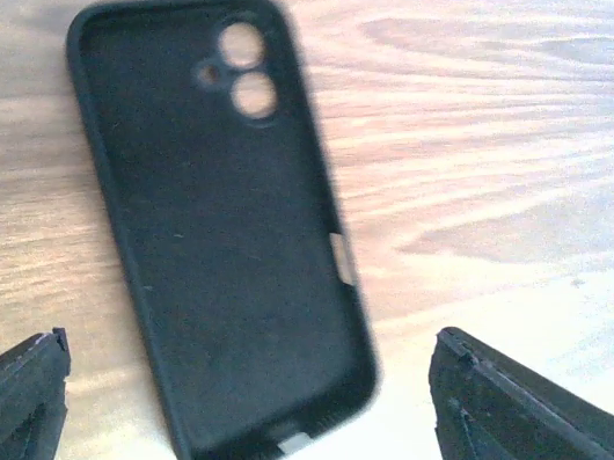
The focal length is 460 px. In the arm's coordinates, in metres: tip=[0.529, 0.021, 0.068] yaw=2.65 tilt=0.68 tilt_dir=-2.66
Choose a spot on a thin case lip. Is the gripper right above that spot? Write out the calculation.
Thin case lip: at (184, 0)
Going straight down, the gripper lands at: (179, 321)
Gap right in the picture ≈ 0.000 m
Gap up in the picture ≈ 0.102 m
Picture right, in the arm's axes = (cos(yaw), sin(yaw)) = (cos(2.65), sin(2.65)) = (-0.882, 0.472)
Picture up, in the arm's axes = (-sin(yaw), cos(yaw)) = (-0.472, -0.882)
Move = gap right · picture right + gap up · picture up = 0.000 · (-0.882, 0.472) + 0.102 · (-0.472, -0.882) = (-0.048, -0.090) m
New position = tip + move = (0.529, 0.021) + (-0.048, -0.090) = (0.481, -0.069) m
Length of the move = √((-0.048)² + (-0.090)²) = 0.102 m
Lined up (within 0.02 m)? 0.102 ≥ 0.02, so no
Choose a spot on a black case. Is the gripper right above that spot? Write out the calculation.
Black case: at (218, 196)
Going straight down, the gripper lands at: (179, 321)
Gap right in the picture ≈ 0.013 m
Gap up in the picture ≈ 0.039 m
Picture right, in the arm's axes = (cos(yaw), sin(yaw)) = (cos(2.65), sin(2.65)) = (-0.882, 0.472)
Picture up, in the arm's axes = (-sin(yaw), cos(yaw)) = (-0.472, -0.882)
Move = gap right · picture right + gap up · picture up = 0.013 · (-0.882, 0.472) + 0.039 · (-0.472, -0.882) = (-0.030, -0.028) m
New position = tip + move = (0.529, 0.021) + (-0.030, -0.028) = (0.499, -0.007) m
Length of the move = √((-0.030)² + (-0.028)²) = 0.041 m
Lined up (within 0.02 m)? 0.041 ≥ 0.02, so no
